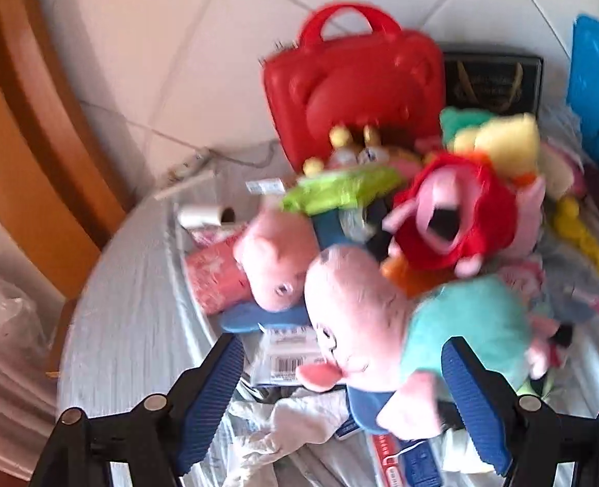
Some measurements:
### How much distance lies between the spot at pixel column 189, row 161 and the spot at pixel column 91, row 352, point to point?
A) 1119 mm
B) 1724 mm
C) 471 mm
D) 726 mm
C) 471 mm

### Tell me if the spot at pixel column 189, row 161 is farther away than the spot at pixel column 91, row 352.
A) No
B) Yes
B) Yes

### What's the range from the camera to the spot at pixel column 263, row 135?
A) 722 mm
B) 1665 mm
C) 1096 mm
A) 722 mm

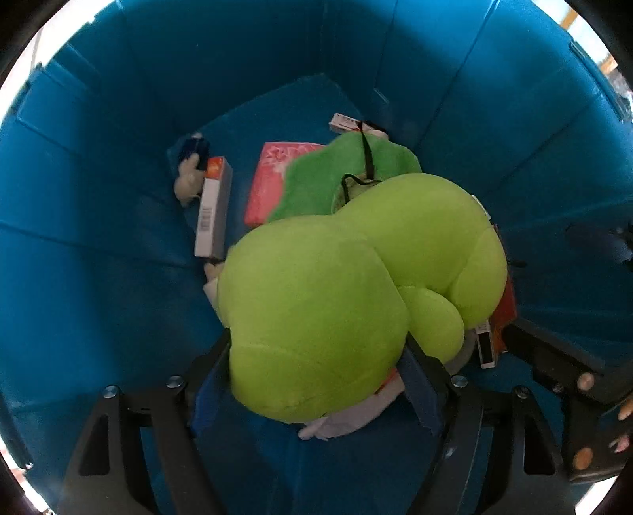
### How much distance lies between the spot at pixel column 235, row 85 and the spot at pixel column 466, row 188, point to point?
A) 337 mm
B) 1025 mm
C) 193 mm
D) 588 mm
A) 337 mm

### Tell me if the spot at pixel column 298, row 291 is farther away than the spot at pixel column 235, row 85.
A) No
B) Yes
A) No

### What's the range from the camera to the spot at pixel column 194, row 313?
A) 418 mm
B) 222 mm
B) 222 mm

